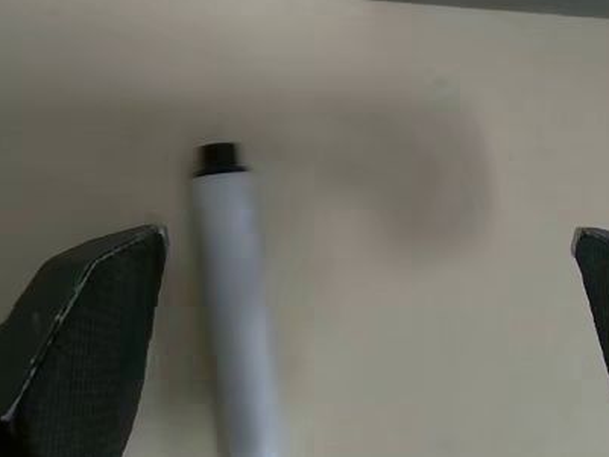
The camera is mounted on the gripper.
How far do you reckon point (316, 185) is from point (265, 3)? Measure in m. The segment joining point (316, 185) and point (265, 3) has a length of 0.040 m.
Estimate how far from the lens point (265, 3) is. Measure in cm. The distance from the camera to point (265, 3) is 12.4 cm.
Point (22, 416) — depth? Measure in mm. The estimated depth of point (22, 416) from the camera is 60 mm.
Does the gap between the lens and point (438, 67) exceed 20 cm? No.
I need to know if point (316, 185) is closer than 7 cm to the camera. No.
